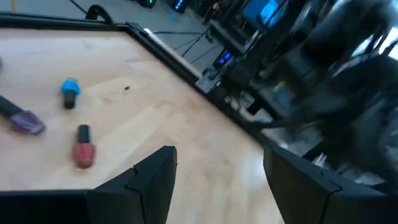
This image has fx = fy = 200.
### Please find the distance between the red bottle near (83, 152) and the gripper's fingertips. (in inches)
approximately 8.2 inches

